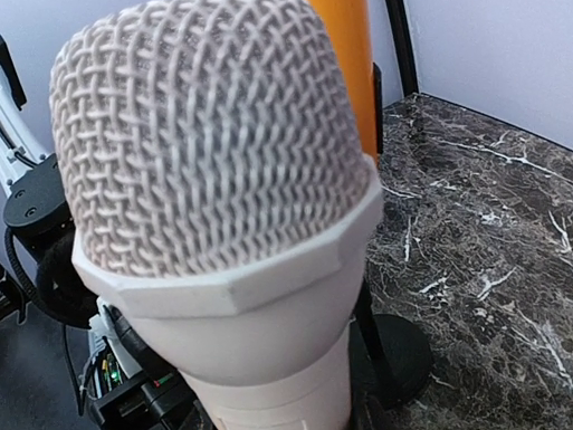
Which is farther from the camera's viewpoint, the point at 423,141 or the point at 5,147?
the point at 423,141

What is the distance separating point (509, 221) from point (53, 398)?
0.710 meters

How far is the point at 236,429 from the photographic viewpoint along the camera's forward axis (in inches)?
2.65

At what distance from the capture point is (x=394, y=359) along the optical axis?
36.4 centimetres

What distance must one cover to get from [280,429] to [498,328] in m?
0.391

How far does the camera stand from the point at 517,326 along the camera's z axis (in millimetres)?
359

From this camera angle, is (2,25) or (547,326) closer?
(547,326)

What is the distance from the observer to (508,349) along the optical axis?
0.344 metres

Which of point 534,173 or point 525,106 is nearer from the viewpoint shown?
point 534,173

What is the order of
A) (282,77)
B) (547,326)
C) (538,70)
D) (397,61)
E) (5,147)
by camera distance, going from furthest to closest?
1. (397,61)
2. (538,70)
3. (547,326)
4. (5,147)
5. (282,77)

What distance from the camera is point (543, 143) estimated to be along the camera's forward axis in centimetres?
57.5

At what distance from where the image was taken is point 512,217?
47.8 centimetres

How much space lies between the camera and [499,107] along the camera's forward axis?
26.55 inches

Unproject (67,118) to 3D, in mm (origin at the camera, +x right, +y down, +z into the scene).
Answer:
(-29, -13, 45)

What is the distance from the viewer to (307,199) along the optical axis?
0.050m

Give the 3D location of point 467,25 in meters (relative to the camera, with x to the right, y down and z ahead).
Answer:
(0.356, -0.375, 0.635)

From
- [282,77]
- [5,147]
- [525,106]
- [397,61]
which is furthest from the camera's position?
[397,61]

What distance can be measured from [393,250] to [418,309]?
103 mm

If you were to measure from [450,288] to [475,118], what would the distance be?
1.407 ft

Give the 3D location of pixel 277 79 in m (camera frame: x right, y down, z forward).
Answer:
(-0.001, -0.016, 0.044)

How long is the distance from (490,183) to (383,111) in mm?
344

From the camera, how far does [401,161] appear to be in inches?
25.81

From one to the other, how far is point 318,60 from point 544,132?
2.441 ft
